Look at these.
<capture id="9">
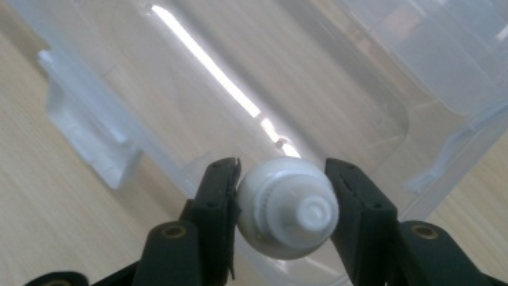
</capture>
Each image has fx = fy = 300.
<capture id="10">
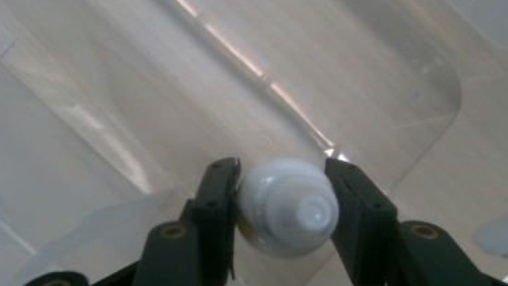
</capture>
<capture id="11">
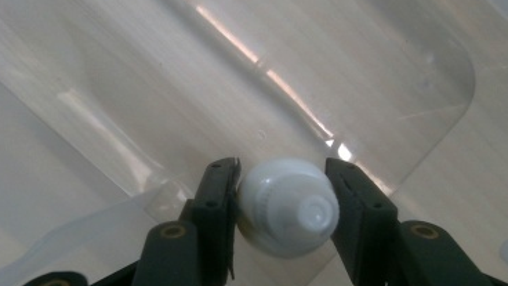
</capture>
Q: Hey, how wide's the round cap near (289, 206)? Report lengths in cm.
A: 2.8
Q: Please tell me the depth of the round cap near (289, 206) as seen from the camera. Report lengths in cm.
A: 7.3
